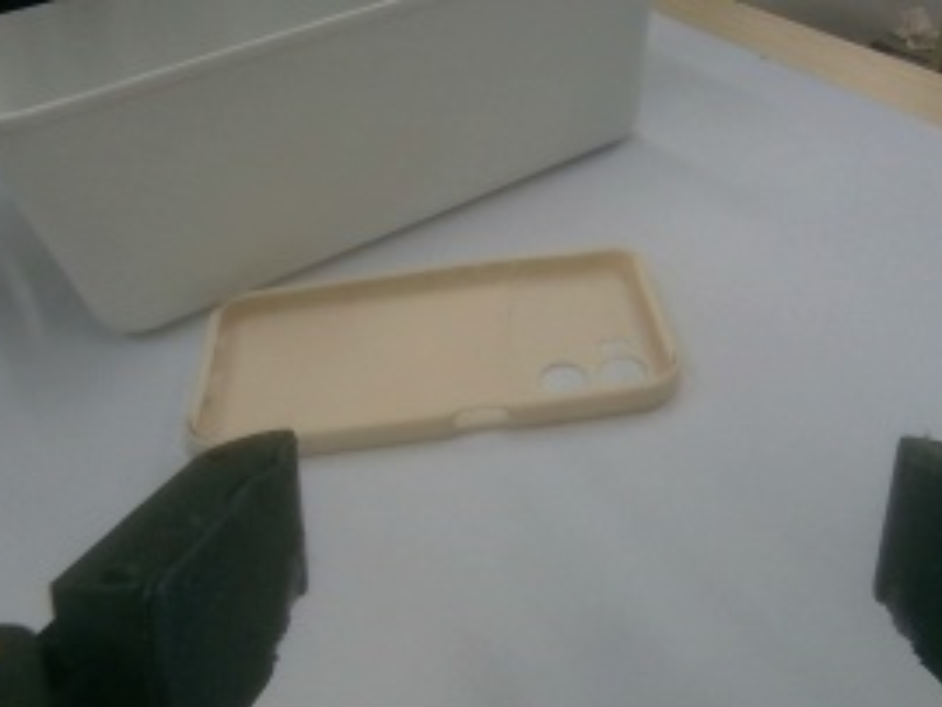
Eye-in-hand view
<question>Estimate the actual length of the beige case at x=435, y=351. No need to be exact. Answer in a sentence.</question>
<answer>The physical length of the beige case at x=435, y=351 comes to roughly 17 centimeters.</answer>
